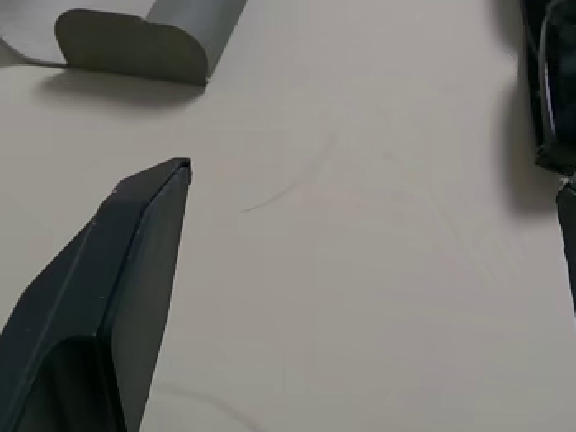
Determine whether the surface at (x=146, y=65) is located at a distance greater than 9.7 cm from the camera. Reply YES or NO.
YES
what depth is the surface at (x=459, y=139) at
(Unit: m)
0.218 m
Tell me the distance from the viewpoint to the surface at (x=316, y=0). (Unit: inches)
10.4 in
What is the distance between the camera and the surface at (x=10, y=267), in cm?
19.2 cm
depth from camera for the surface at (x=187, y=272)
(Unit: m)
0.190 m
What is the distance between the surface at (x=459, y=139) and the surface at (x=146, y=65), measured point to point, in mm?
113 mm
